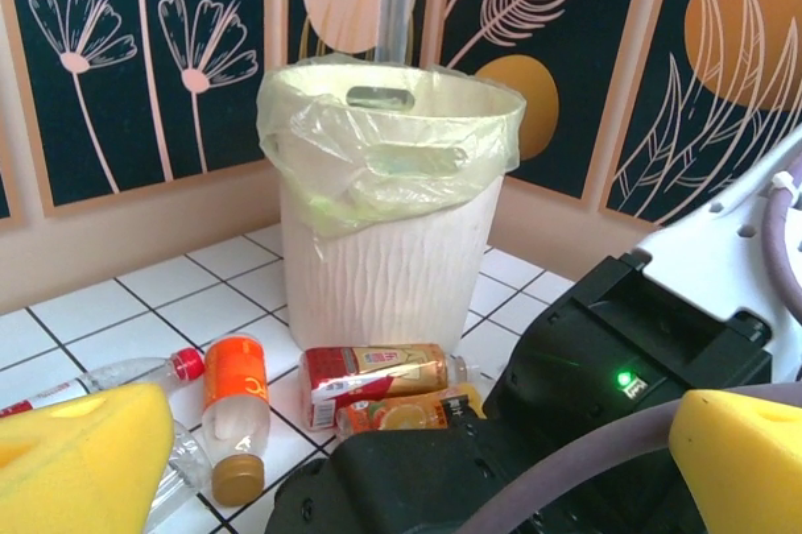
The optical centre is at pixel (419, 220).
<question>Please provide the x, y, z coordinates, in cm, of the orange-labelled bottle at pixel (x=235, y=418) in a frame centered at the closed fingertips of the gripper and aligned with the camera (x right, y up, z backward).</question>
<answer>(-15.8, -13.4, -34.7)</answer>
